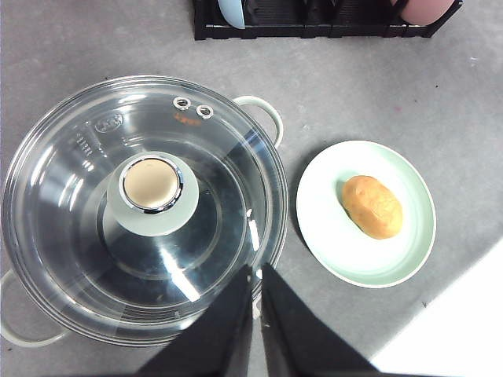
1. To bring the lid at <145, 188> to the egg-shaped orange-brown potato at <374, 208>, should the robot move it toward the left or the right side of the image?
Right
2. Would the egg-shaped orange-brown potato at <374, 208> turn out narrow enough for fingers spreading to 30 mm?
No
3. To get to the lid at <145, 188>, which way along the depth axis does the egg-shaped orange-brown potato at <374, 208> move, closer to the camera or farther from it?
Closer
